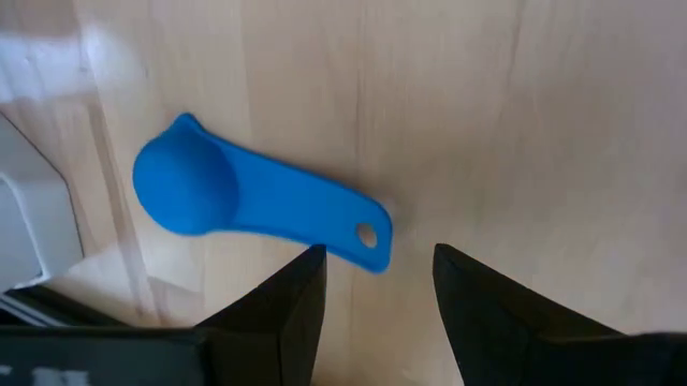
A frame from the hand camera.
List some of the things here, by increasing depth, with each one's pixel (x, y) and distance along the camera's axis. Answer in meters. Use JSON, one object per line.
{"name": "blue plastic scoop", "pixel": [190, 180], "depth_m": 0.143}
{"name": "white plastic container", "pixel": [40, 241], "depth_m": 0.215}

